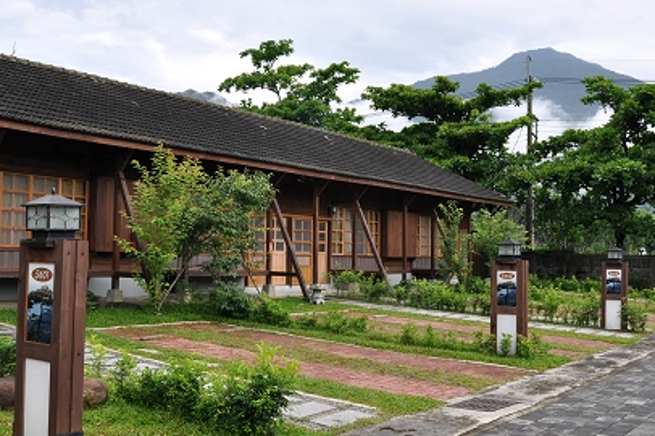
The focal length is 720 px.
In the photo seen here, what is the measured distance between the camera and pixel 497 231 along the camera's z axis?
23.6 meters

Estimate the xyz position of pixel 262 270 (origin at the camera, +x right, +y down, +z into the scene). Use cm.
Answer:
(-157, 126, 1742)

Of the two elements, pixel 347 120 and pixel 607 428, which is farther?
pixel 347 120

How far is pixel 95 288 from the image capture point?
14770 millimetres

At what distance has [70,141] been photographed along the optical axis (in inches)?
552

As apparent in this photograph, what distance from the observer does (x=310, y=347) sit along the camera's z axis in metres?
10.9

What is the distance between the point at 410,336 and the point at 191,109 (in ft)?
32.0

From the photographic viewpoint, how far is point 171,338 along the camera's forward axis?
424 inches

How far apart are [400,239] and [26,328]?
62.9 feet

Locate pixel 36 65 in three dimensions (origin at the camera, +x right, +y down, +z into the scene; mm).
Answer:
(-6305, -3304, 15688)

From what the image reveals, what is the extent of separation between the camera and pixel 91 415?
592 cm

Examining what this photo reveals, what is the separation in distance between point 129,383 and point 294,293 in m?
12.6

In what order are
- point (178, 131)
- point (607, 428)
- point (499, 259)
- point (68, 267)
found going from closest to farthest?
point (68, 267) < point (607, 428) < point (499, 259) < point (178, 131)

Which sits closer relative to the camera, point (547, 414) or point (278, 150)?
point (547, 414)

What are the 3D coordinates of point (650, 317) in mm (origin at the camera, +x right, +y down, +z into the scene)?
(7895, 2420, 17524)

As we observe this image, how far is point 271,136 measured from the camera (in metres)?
19.9

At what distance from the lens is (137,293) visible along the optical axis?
1545cm

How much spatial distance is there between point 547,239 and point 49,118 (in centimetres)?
2571

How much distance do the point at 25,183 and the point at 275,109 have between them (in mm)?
24182

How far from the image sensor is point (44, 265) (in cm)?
502

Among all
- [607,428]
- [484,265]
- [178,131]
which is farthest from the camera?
[484,265]

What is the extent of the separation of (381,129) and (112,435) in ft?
102

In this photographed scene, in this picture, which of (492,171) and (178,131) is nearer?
(178,131)
